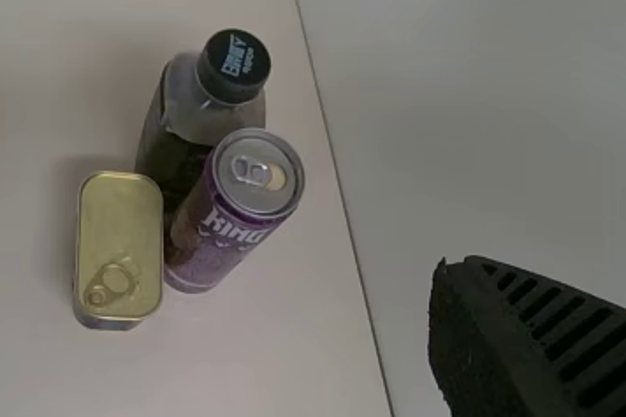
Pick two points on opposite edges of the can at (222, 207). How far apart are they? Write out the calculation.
Physical size ≈ 5.0 cm
Edges: (198, 183), (259, 244)
Apparent size = √((259 - 198)² + (244 - 183)²) = 86 px
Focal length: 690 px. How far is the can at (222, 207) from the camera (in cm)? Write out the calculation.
Depth = focal length × physical size / apparent size = 690 × 5.0 / 86 = 40.1 cm
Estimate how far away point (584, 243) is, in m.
0.362
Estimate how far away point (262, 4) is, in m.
0.623
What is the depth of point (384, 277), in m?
0.533
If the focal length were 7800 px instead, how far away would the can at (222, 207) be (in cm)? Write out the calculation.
Depth = focal length × physical size / apparent size = 7800 × 5.0 / 86 = 453.5 cm
